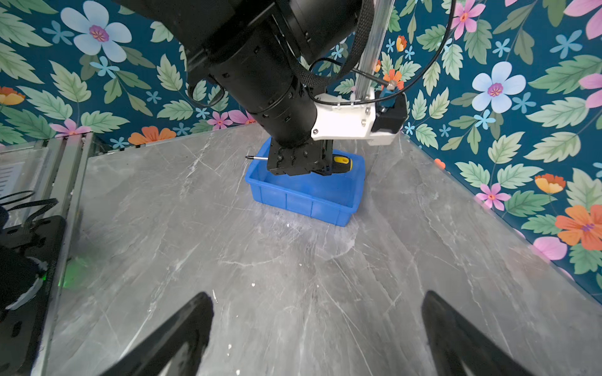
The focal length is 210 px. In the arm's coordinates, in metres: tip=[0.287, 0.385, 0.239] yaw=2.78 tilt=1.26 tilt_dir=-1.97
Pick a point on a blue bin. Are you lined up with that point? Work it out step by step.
Blue bin: at (318, 201)
Where the gripper would land, going straight down: (288, 367)
Error right in the picture ~ 0.032 m
Error up in the picture ~ 0.185 m
Picture right, in the arm's axes = (cos(yaw), sin(yaw)) = (cos(2.78), sin(2.78)) = (-0.935, 0.354)
Picture up, in the arm's axes = (-sin(yaw), cos(yaw)) = (-0.354, -0.935)
Move = error right * picture right + error up * picture up = 0.032 * (-0.935, 0.354) + 0.185 * (-0.354, -0.935) = (-0.095, -0.162) m
Target = tip + move = (0.287, 0.385) + (-0.095, -0.162) = (0.192, 0.223) m
Length of the move = sqrt((-0.095)**2 + (-0.162)**2) = 0.188 m
Lined up (within 0.02 m)? 0.188 >= 0.02, so no
